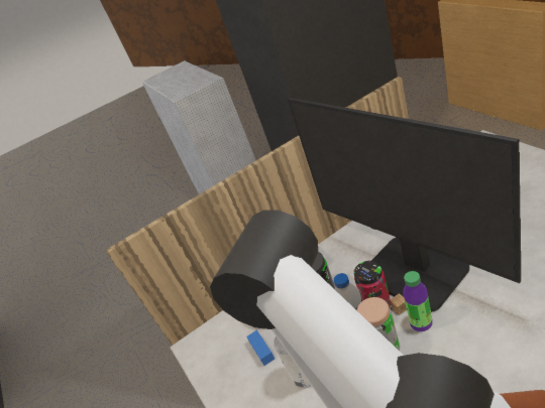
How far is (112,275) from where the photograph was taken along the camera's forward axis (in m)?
2.84

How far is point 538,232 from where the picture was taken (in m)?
1.13

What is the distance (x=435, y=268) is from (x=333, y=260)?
0.27 meters

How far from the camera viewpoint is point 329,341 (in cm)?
49.0

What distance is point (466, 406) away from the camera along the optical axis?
15.95 inches

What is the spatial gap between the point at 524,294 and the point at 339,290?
39.8 cm

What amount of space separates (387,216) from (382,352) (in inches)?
25.61

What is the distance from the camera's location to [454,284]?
1.08m

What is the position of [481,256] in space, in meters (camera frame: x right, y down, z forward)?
(0.409, 0.103, 0.940)

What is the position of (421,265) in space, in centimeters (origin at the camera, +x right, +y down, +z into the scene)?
(34.5, 14.3, 112.6)

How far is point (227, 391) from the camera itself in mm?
1067

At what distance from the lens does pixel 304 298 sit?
0.53m

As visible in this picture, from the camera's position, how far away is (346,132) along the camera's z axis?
101.7cm

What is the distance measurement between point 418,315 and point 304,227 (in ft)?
1.61

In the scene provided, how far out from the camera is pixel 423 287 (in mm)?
969

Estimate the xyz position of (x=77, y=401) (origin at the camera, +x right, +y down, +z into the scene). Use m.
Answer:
(-0.833, 0.849, 2.196)

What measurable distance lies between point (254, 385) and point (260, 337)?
0.345 feet
